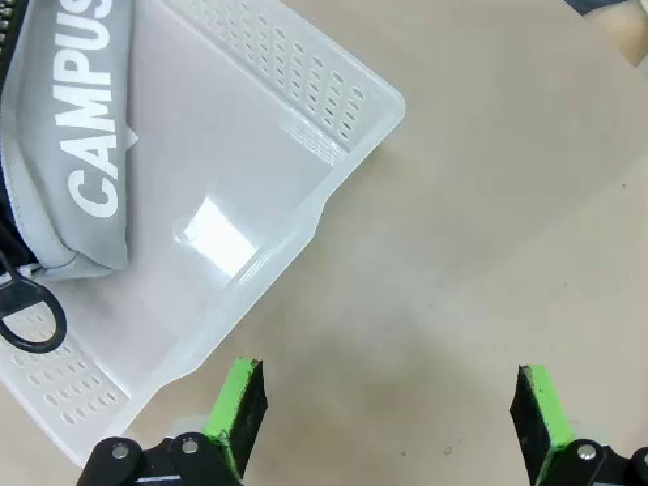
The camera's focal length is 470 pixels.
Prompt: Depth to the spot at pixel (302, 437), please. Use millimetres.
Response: 246

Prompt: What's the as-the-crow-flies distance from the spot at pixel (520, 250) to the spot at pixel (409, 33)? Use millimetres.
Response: 155

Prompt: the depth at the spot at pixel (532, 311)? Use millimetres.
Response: 260

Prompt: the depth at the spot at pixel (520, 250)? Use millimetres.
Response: 265

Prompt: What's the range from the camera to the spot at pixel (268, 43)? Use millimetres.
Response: 223

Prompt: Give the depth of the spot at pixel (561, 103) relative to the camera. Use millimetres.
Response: 279

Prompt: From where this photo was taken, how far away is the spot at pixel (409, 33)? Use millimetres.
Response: 279

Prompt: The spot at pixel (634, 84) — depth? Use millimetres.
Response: 285

